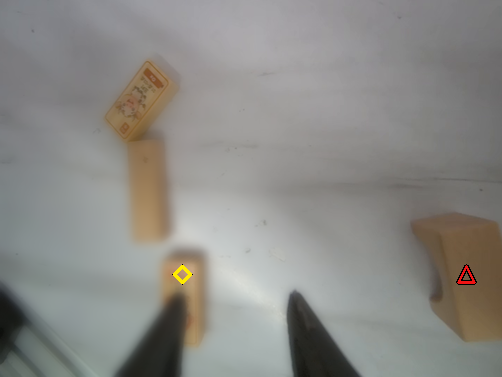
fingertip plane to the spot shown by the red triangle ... 29 millimetres
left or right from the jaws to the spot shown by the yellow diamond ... Left
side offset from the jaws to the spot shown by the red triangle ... Right by 129 millimetres
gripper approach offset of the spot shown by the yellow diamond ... 65 millimetres
